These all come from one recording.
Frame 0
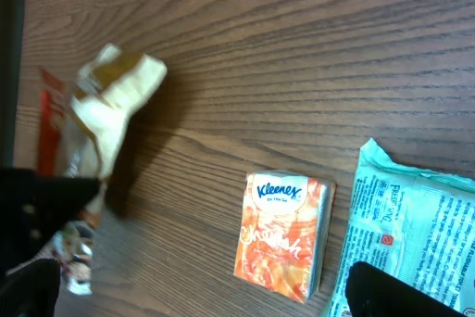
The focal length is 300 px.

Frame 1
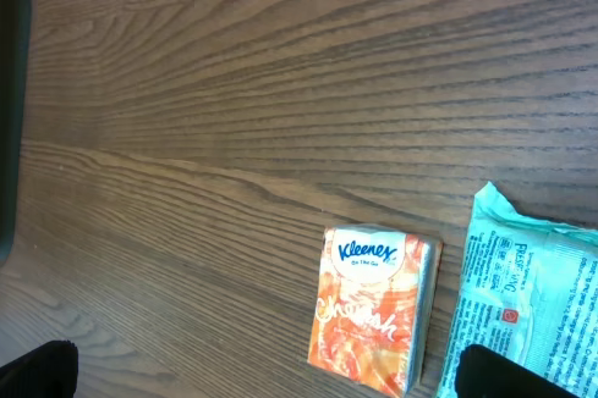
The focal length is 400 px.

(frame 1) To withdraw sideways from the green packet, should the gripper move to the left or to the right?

left

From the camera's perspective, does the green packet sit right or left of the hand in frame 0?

right

